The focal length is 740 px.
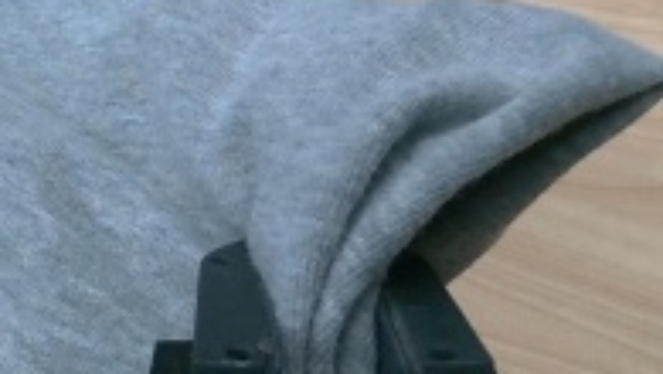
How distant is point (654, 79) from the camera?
0.377ft

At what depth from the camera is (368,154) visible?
94mm

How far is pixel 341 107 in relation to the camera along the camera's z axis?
0.100 m

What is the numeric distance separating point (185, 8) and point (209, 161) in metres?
0.046

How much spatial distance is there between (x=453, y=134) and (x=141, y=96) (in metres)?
0.063

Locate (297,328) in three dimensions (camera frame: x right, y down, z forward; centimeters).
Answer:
(-0.4, 1.7, 8.7)

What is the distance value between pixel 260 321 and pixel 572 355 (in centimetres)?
15.1

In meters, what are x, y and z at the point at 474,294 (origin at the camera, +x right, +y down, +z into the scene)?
(0.041, 0.032, 0.223)

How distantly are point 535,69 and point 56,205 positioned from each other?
0.253 ft

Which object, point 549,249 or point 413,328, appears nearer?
point 413,328

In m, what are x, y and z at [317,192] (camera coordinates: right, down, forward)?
(-0.002, 0.001, 0.093)

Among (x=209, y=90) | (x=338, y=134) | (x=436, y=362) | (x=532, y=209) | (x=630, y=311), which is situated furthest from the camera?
(x=532, y=209)

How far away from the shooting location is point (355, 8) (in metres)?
0.136

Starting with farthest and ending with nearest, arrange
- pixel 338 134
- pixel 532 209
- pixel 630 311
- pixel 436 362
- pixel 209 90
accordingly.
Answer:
pixel 532 209 → pixel 630 311 → pixel 209 90 → pixel 338 134 → pixel 436 362

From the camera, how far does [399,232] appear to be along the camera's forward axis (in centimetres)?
9.2

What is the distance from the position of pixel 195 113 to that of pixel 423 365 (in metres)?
0.070

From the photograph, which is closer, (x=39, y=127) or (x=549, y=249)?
(x=39, y=127)

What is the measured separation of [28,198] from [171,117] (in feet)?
0.093

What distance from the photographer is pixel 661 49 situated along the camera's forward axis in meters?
0.272

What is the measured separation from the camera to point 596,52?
0.381 ft

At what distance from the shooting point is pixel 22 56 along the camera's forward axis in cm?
14.4

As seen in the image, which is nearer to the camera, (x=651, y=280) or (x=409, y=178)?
(x=409, y=178)

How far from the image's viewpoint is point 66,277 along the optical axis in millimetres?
111
